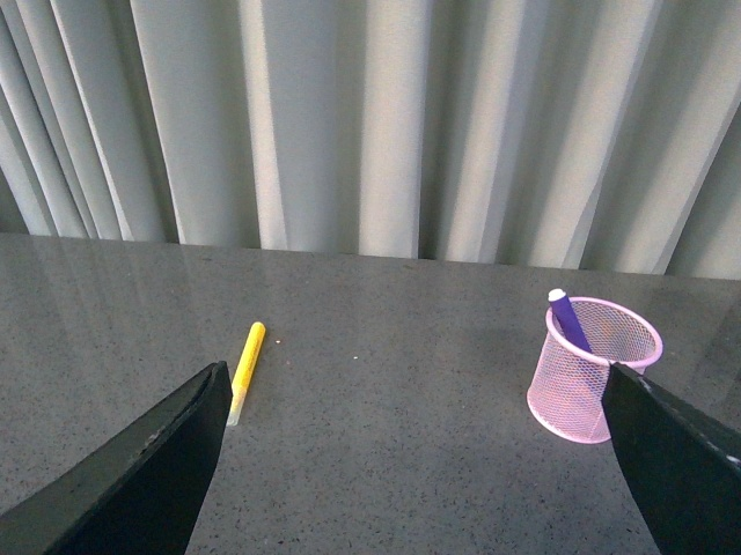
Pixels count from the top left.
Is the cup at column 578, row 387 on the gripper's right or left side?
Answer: I'm going with right.
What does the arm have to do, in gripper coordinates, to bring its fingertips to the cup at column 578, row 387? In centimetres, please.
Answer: Using the gripper's own axes, the move from the fingertips to the cup at column 578, row 387 is 15.9 centimetres right, 18.8 centimetres down and 20.1 centimetres forward.
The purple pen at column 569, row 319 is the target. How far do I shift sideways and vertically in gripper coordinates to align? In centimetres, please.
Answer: Move the gripper 15.8 centimetres right and 14.9 centimetres down.
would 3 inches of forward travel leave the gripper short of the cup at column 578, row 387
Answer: Yes.
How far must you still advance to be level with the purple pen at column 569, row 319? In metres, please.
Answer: 0.241 metres forward.
